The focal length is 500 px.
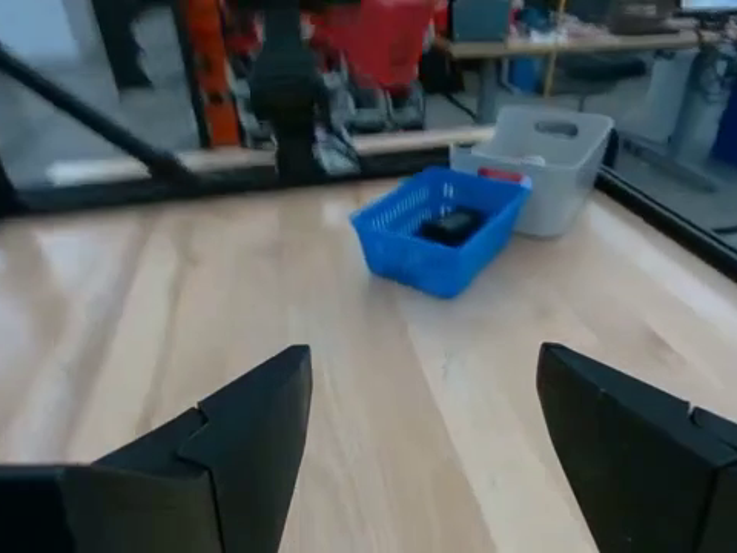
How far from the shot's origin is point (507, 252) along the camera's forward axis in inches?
19.31

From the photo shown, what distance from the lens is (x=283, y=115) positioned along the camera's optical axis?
2.001ft

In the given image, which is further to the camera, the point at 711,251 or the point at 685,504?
the point at 711,251

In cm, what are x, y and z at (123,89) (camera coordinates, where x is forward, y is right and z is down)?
(377.1, -185.4, -141.3)

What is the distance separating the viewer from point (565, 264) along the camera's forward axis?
0.467m

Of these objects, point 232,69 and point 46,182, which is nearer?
point 46,182

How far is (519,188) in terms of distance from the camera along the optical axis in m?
0.480

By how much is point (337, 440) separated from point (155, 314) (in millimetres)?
212

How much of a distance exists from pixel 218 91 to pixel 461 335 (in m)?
2.487

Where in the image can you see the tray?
[438, 231]

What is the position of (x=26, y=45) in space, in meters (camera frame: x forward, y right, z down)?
(4.476, -3.071, -2.078)

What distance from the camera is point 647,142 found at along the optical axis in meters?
2.997

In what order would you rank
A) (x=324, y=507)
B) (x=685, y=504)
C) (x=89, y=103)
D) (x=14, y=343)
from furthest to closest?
(x=89, y=103), (x=14, y=343), (x=324, y=507), (x=685, y=504)

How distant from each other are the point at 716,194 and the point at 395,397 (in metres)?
2.954

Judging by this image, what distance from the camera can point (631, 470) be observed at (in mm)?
72

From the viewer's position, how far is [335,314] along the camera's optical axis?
41.6 cm

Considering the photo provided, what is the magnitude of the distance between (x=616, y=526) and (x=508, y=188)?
1.443 feet

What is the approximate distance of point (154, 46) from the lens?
8.027 feet
